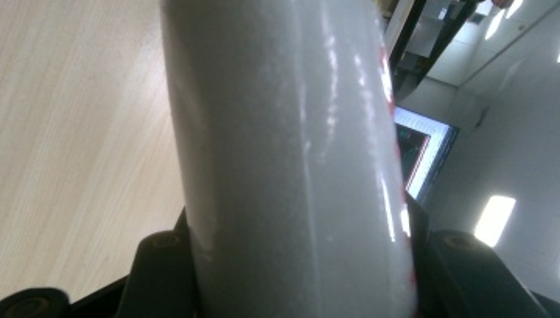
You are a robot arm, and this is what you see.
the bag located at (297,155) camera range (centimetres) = 6.0
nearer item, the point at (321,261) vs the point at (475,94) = point at (321,261)
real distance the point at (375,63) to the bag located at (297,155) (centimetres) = 2.5
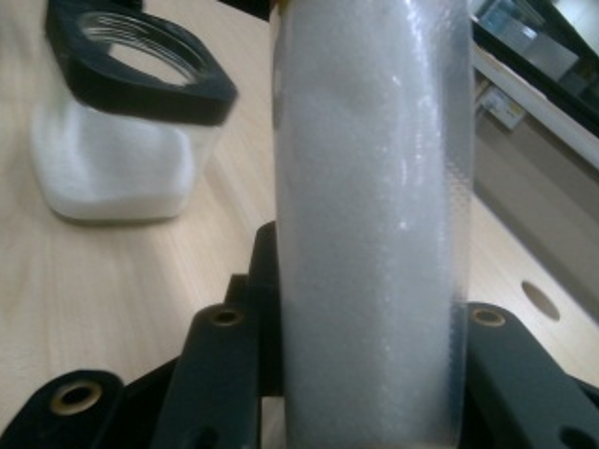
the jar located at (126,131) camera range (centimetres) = 18.3
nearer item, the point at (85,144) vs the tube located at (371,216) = tube located at (371,216)
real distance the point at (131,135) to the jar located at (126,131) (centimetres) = 0.3
